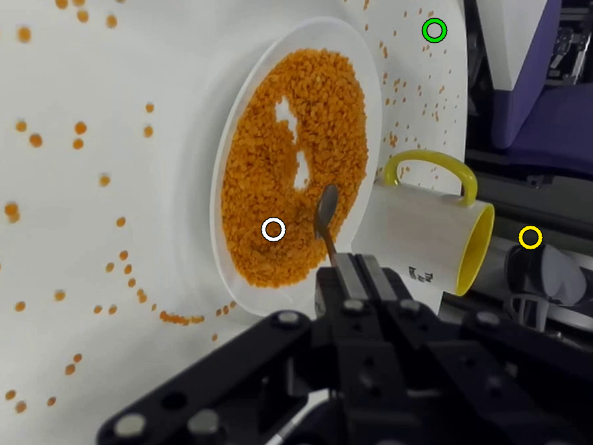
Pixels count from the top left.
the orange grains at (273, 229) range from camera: 289 millimeters
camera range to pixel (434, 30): 439 millimeters
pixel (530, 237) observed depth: 2553 millimeters
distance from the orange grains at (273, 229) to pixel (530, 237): 2596 millimeters
